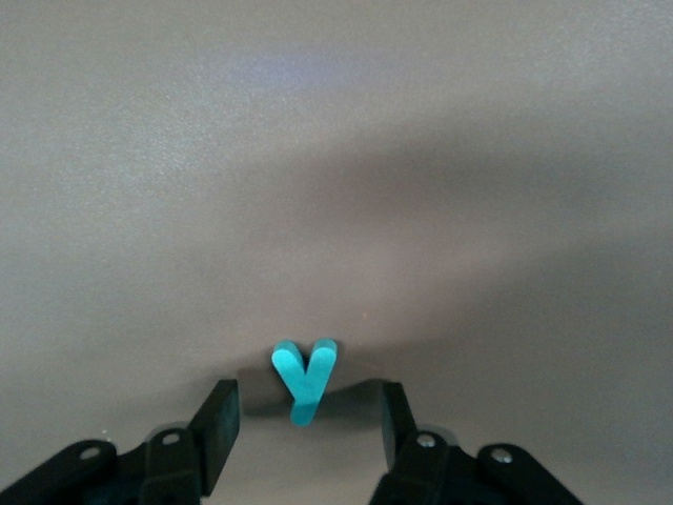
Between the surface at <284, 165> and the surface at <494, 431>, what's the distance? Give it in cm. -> Looks like 13.1 cm.
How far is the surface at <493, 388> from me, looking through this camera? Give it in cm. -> Looks like 15.6 cm.
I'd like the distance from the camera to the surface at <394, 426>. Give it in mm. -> Close to 124 mm.
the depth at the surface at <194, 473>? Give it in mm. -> It's about 97 mm away.
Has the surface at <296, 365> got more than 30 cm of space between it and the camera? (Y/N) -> N
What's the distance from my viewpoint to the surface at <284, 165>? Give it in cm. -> Roughly 14.1 cm.
